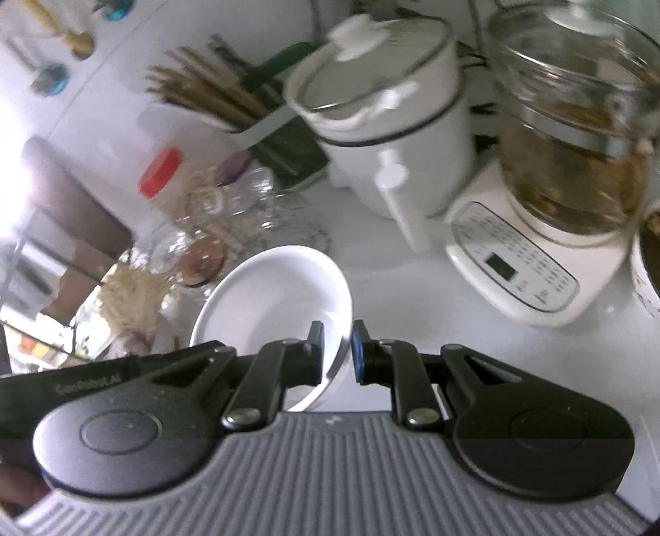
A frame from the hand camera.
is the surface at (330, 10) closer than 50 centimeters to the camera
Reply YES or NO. YES
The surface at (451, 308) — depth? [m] Close to 0.274 meters.
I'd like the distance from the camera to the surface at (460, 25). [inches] Depth: 15.8 inches.
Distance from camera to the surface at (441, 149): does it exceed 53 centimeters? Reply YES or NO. NO
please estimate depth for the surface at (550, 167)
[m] It's about 0.173 meters away.
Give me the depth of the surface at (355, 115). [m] About 0.222 meters from the camera.
